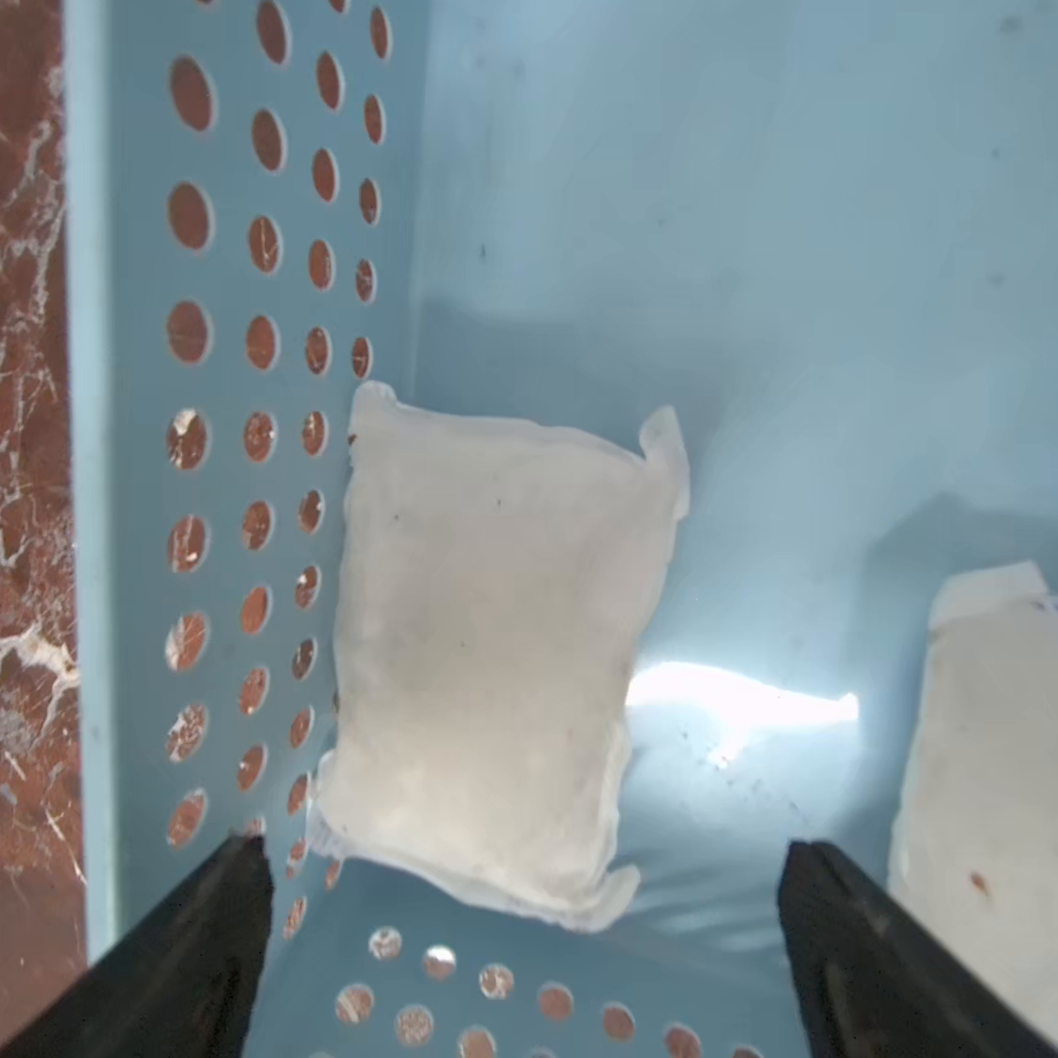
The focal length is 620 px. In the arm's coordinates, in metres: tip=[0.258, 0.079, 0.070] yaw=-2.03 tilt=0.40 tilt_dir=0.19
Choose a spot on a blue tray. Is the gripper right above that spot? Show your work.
Blue tray: pixel (903, 193)
Going straight down, the gripper lands at: (569, 748)
Error right in the picture ≈ 0.062 m
Error up in the picture ≈ 0.107 m
Picture right, in the arm's axes = (cos(yaw), sin(yaw)) = (cos(-2.03), sin(-2.03)) = (-0.443, -0.896)
Picture up, in the arm's axes = (-sin(yaw), cos(yaw)) = (0.896, -0.443)
Move = error right * picture right + error up * picture up = 0.062 * (-0.443, -0.896) + 0.107 * (0.896, -0.443) = (0.068, -0.103) m
Goal = tip + move = (0.258, 0.079) + (0.068, -0.103) = (0.326, -0.024) m
Length of the move = sqrt(0.068^2 + (-0.103)^2) = 0.123 m
Lined up (within 0.02 m)? 0.123 >= 0.02, so no
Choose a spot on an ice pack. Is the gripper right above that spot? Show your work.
Ice pack: pixel (492, 642)
Going straight down, the gripper lands at: (569, 748)
Error right in the picture ≈ -0.016 m
Error up in the picture ≈ 0.020 m
Picture right, in the arm's axes = (cos(yaw), sin(yaw)) = (cos(-2.03), sin(-2.03)) = (-0.443, -0.896)
Picture up, in the arm's axes = (-sin(yaw), cos(yaw)) = (0.896, -0.443)
Move = error right * picture right + error up * picture up = -0.016 * (-0.443, -0.896) + 0.020 * (0.896, -0.443) = (0.025, 0.005) m
Goal = tip + move = (0.258, 0.079) + (0.025, 0.005) = (0.283, 0.084) m
Length of the move = sqrt(0.025^2 + 0.005^2) = 0.025 m
Lined up (within 0.02 m)? 0.025 >= 0.02, so no
